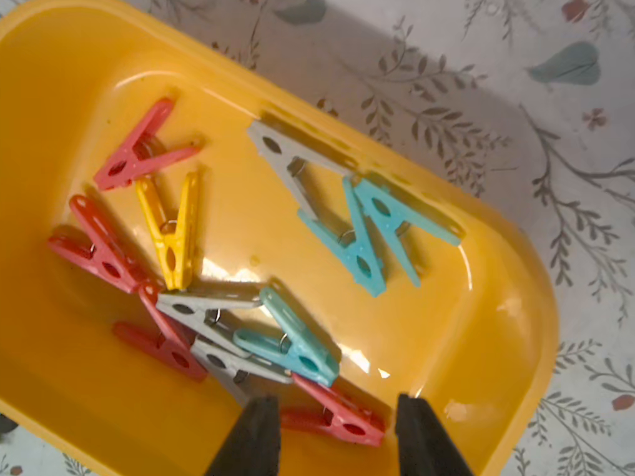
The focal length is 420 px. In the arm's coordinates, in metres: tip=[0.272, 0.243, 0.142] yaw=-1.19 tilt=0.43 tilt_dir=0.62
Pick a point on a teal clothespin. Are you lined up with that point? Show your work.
Teal clothespin: at (355, 253)
Where the gripper would land: (363, 284)
Offset right in the image ≈ -0.005 m
Offset up in the image ≈ 0.015 m
Image right, in the arm's axes = (cos(yaw), sin(yaw)) = (cos(-1.19), sin(-1.19)) = (0.372, -0.928)
Image up, in the arm's axes = (-sin(yaw), cos(yaw)) = (0.928, 0.372)
Move = offset right × image right + offset up × image up = -0.005 × (0.372, -0.928) + 0.015 × (0.928, 0.372) = (0.012, 0.010) m
Goal = tip + move = (0.272, 0.243) + (0.012, 0.010) = (0.284, 0.253) m
Distance to move = √(0.012² + 0.010²) = 0.016 m
Lined up (within 0.02 m)? 0.016 < 0.02, so yes
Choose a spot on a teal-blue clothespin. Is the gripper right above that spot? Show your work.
Teal-blue clothespin: at (305, 358)
Where the gripper would land: (363, 284)
Offset right in the image ≈ -0.030 m
Offset up in the image ≈ -0.038 m
Image right, in the arm's axes = (cos(yaw), sin(yaw)) = (cos(-1.19), sin(-1.19)) = (0.372, -0.928)
Image up, in the arm's axes = (-sin(yaw), cos(yaw)) = (0.928, 0.372)
Move = offset right × image right + offset up × image up = -0.030 × (0.372, -0.928) + (-0.038) × (0.928, 0.372) = (-0.046, 0.014) m
Goal = tip + move = (0.272, 0.243) + (-0.046, 0.014) = (0.226, 0.257) m
Distance to move = √((-0.046)² + 0.014²) = 0.048 m
Lined up (within 0.02 m)? 0.048 ≥ 0.02, so no
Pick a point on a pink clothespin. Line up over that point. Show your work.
Pink clothespin: at (130, 163)
Where the gripper would land: (363, 284)
Offset right in the image ≈ -0.119 m
Offset up in the image ≈ 0.055 m
Image right, in the arm's axes = (cos(yaw), sin(yaw)) = (cos(-1.19), sin(-1.19)) = (0.372, -0.928)
Image up, in the arm's axes = (-sin(yaw), cos(yaw)) = (0.928, 0.372)
Move = offset right × image right + offset up × image up = -0.119 × (0.372, -0.928) + 0.055 × (0.928, 0.372) = (0.007, 0.131) m
Goal = tip + move = (0.272, 0.243) + (0.007, 0.131) = (0.279, 0.374) m
Distance to move = √(0.007² + 0.131²) = 0.131 m
Lined up before the move (within 0.02 m)? 0.131 ≥ 0.02, so no
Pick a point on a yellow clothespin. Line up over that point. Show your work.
Yellow clothespin: at (172, 233)
Where the gripper would land: (363, 284)
Offset right in the image ≈ -0.099 m
Offset up in the image ≈ 0.022 m
Image right, in the arm's axes = (cos(yaw), sin(yaw)) = (cos(-1.19), sin(-1.19)) = (0.372, -0.928)
Image up, in the arm's axes = (-sin(yaw), cos(yaw)) = (0.928, 0.372)
Move = offset right × image right + offset up × image up = -0.099 × (0.372, -0.928) + 0.022 × (0.928, 0.372) = (-0.016, 0.100) m
Goal = tip + move = (0.272, 0.243) + (-0.016, 0.100) = (0.256, 0.343) m
Distance to move = √((-0.016)² + 0.100²) = 0.101 m
Lined up before the move (within 0.02 m)? 0.101 ≥ 0.02, so no
